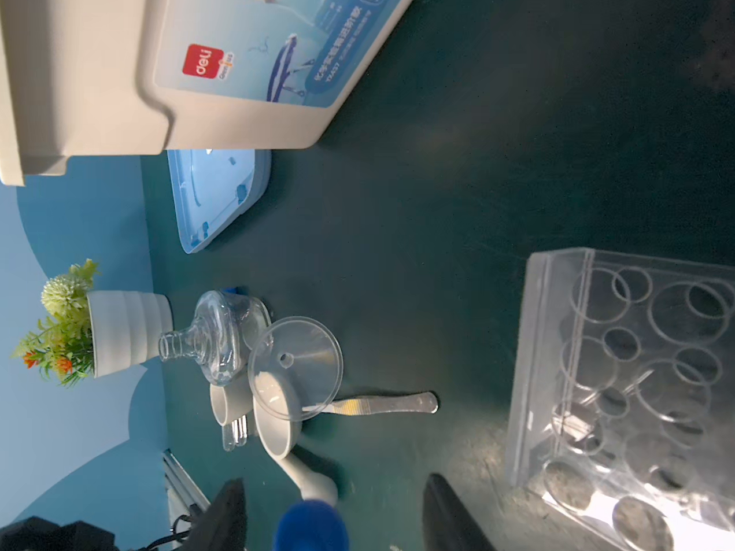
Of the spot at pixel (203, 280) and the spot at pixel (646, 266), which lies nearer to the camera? the spot at pixel (646, 266)
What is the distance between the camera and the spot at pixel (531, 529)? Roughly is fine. 18 centimetres
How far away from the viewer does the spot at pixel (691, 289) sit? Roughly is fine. 13 centimetres
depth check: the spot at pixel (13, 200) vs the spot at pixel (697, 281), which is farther the spot at pixel (13, 200)
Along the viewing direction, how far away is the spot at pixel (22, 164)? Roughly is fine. 15 centimetres
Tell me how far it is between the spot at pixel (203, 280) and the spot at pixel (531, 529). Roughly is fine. 42 centimetres
